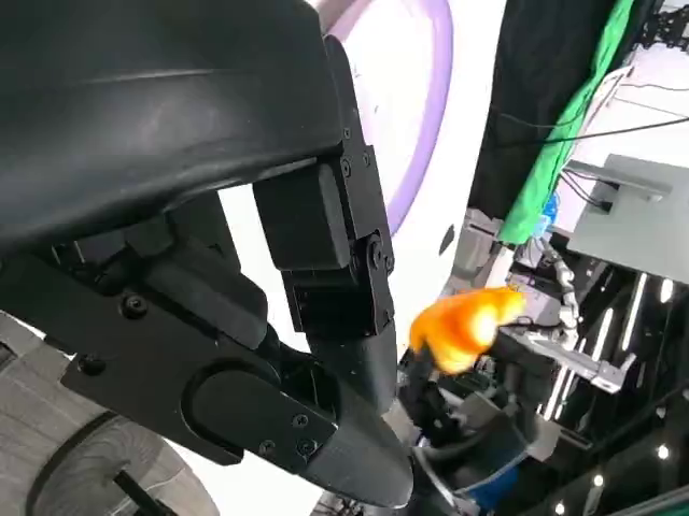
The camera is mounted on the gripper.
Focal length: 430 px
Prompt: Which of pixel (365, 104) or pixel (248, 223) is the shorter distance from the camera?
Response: Pixel (248, 223)

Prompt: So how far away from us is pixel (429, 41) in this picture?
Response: 0.327m

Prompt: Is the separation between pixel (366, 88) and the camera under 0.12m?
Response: No

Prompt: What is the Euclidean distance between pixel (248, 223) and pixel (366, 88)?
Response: 0.119m

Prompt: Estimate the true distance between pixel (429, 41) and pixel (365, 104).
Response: 0.095m

